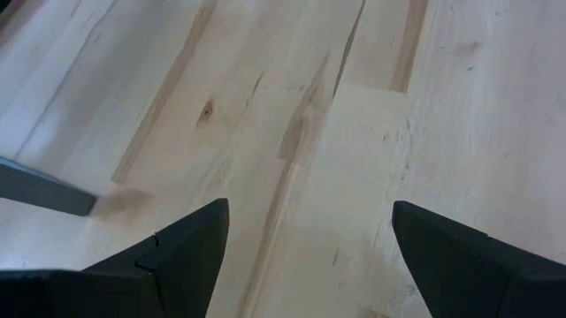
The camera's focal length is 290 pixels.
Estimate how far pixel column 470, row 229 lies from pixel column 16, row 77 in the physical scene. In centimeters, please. around 34.8 cm
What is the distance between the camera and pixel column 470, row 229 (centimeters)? around 8.0 cm
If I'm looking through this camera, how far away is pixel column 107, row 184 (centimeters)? around 19.3 cm
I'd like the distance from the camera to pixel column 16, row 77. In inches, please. around 9.8 in
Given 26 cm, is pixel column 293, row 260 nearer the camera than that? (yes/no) yes
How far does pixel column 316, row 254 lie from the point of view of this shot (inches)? around 6.1 in
